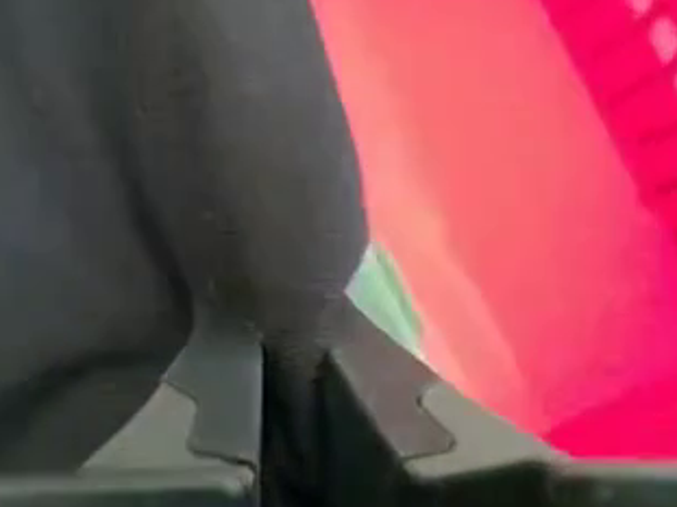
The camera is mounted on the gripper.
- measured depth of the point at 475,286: 41.4 centimetres
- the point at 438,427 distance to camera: 6.8 centimetres
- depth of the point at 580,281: 44.3 centimetres
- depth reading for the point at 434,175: 42.4 centimetres
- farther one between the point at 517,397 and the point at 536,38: the point at 536,38
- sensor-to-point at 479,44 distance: 46.5 centimetres
